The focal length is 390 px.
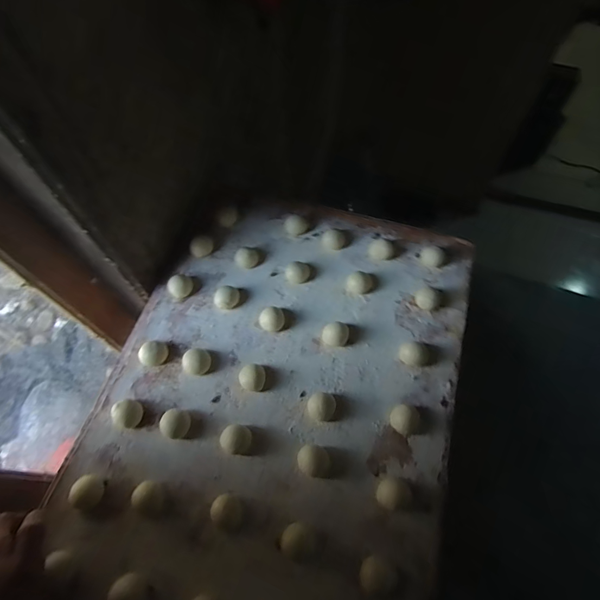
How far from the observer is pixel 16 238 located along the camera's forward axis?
46.7 centimetres

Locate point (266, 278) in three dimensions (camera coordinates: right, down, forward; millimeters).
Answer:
(-50, -31, 574)

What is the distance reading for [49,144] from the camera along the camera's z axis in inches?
14.31

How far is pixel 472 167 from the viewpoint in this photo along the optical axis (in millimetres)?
1338

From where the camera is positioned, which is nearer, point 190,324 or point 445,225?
point 190,324

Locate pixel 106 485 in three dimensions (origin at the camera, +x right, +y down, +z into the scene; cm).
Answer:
(-21.7, 20.7, 44.0)

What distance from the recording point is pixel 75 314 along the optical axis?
57.1cm

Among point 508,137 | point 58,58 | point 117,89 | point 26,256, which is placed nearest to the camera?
point 58,58

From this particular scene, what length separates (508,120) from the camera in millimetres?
1268

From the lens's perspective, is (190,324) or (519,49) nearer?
(190,324)

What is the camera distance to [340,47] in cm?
117.1

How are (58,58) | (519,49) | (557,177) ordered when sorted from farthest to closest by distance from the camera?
(557,177)
(519,49)
(58,58)

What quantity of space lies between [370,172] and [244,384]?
1100 millimetres

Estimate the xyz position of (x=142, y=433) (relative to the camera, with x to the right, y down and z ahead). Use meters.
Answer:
(-0.190, 0.160, 0.473)

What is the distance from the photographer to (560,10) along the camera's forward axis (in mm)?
1090

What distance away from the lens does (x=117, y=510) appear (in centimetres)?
42.9

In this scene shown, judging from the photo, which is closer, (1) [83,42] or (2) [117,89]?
(1) [83,42]

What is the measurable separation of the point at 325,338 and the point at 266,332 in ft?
0.267

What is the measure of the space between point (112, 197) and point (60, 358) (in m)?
1.478

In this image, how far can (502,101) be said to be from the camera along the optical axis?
1.216 meters

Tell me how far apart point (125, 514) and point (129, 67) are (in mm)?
491

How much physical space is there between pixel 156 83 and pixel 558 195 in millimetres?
1902

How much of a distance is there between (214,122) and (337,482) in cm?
56.2
